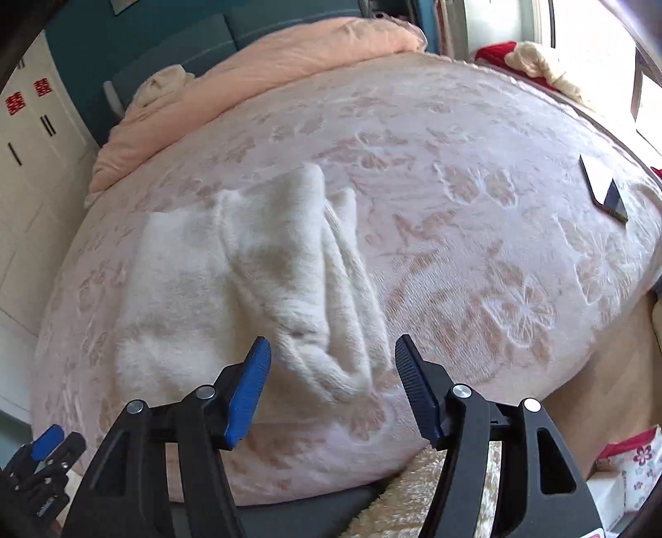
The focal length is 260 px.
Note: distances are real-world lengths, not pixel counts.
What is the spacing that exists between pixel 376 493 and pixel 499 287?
208 millimetres

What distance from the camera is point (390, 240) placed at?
24.4 cm

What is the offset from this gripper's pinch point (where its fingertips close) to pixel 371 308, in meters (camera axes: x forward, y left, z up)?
(0.045, -0.026, 0.016)

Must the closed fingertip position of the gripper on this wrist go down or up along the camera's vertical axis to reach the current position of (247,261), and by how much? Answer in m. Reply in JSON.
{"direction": "up", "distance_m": 0.049}

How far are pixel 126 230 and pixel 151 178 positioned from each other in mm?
242

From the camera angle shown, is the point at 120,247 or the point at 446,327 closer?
the point at 446,327

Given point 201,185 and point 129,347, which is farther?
point 201,185

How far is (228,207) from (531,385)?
1.035 feet

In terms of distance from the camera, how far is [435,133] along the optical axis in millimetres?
353

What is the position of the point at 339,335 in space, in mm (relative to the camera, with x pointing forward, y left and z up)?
(147, -4, -33)

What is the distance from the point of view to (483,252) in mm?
212

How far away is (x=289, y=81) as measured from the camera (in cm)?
80.7

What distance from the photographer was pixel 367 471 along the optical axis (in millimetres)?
156

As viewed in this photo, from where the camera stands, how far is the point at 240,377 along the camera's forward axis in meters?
0.081

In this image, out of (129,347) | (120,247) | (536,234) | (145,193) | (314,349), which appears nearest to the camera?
(314,349)

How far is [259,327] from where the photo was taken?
0.147 meters

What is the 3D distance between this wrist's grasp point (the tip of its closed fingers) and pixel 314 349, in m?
0.013

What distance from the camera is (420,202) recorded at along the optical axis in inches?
10.49

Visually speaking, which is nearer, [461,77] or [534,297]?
[534,297]

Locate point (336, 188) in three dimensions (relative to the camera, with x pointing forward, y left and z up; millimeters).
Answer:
(311, -6, 114)

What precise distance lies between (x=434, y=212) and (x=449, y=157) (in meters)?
0.128

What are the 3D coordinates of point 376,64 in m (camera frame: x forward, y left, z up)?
(0.780, -0.184, 0.889)

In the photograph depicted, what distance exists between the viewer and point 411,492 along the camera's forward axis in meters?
0.121

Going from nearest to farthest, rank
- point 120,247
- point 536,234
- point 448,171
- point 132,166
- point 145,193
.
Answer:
point 536,234 < point 448,171 < point 120,247 < point 145,193 < point 132,166

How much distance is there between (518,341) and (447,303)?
71mm

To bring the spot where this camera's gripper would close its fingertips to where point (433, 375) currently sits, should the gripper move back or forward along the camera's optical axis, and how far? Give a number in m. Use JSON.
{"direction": "back", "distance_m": 0.049}

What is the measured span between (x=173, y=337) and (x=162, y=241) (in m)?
0.116
